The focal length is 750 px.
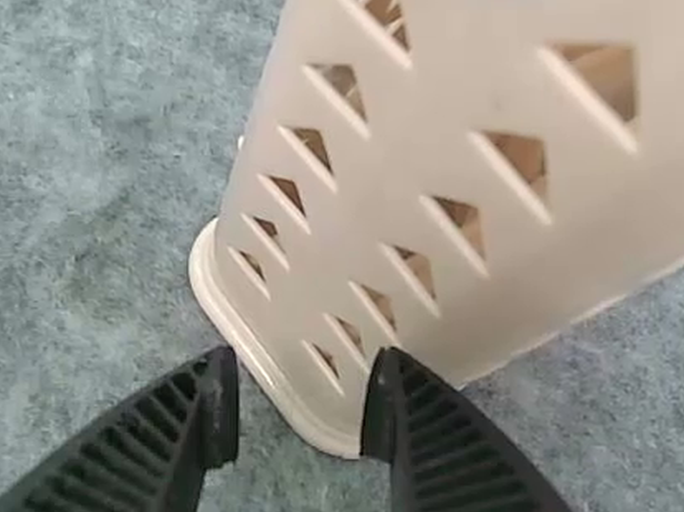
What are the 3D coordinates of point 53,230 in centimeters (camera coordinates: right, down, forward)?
(-6.7, -0.6, 16.8)

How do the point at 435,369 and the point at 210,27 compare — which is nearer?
the point at 435,369

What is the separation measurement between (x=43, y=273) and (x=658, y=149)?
0.130m

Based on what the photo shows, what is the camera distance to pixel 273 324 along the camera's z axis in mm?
162

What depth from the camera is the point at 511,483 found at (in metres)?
0.098

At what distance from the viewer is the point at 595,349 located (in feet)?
0.670

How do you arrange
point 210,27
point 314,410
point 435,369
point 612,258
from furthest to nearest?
point 210,27 > point 314,410 > point 435,369 > point 612,258

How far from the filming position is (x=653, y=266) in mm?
91

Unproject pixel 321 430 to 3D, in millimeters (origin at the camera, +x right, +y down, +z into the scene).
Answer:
(-5, 38, 167)

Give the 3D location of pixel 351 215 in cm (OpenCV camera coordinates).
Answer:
(0.1, -0.7, 12.3)

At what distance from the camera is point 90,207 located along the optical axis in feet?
0.568

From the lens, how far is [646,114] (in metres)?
0.078

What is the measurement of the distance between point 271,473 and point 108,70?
11.0 cm

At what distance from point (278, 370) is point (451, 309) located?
63 millimetres

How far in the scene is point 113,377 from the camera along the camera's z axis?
15.9cm

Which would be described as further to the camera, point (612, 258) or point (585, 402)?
point (585, 402)

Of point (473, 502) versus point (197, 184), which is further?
point (197, 184)

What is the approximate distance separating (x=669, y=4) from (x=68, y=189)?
140 millimetres

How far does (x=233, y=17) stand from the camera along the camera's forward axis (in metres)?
0.214

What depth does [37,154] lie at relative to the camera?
17.4 cm

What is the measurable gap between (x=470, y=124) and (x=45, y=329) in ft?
0.350

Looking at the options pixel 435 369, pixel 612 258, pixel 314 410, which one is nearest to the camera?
pixel 612 258

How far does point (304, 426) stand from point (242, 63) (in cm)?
10.3
